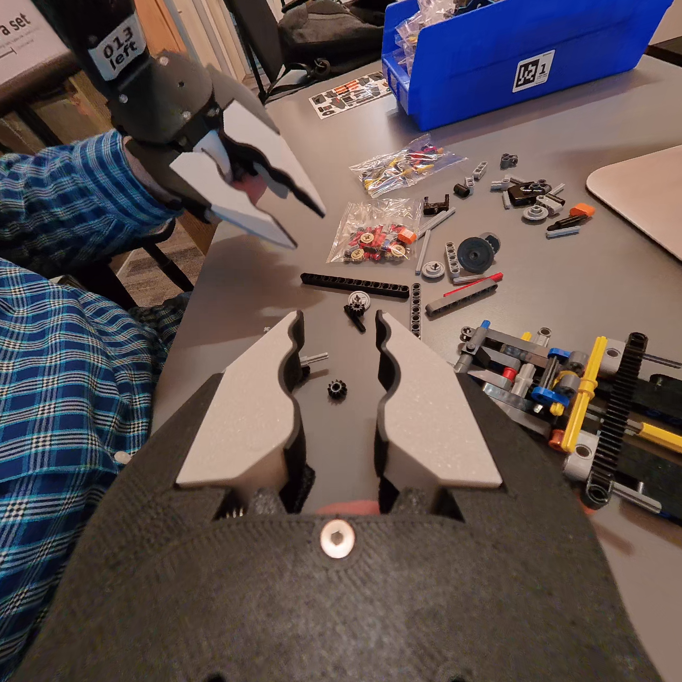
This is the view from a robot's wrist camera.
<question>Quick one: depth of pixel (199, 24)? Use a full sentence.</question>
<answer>Pixel (199, 24) lies at roughly 139.6 inches from the camera.</answer>
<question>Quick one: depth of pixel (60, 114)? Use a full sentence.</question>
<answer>Pixel (60, 114) lies at roughly 72.2 inches from the camera.</answer>
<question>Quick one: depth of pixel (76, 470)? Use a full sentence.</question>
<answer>Pixel (76, 470) lies at roughly 6.0 inches from the camera.</answer>
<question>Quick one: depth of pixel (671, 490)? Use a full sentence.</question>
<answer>Pixel (671, 490) lies at roughly 4.8 inches from the camera.</answer>
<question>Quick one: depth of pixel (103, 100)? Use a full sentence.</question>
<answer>Pixel (103, 100) lies at roughly 21.6 inches from the camera.</answer>
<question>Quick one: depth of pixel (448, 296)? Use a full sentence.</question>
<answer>Pixel (448, 296) lies at roughly 8.5 inches from the camera.</answer>
